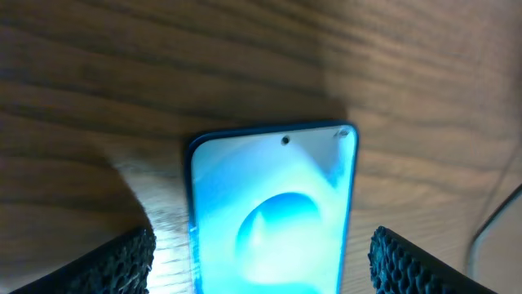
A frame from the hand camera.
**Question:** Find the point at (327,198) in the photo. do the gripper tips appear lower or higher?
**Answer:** In the photo, the gripper tips appear lower than the point at (327,198).

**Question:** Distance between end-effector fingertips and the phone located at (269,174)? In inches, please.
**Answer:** Around 1.0 inches, I'd say.

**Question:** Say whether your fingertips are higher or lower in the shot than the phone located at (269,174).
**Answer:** The fingertips are lower in the shot.

